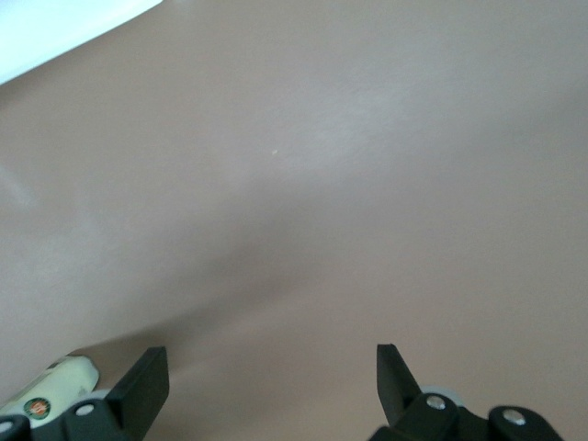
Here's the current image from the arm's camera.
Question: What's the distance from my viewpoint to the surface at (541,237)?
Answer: approximately 0.517 meters

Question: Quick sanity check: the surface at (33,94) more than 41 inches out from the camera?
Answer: no

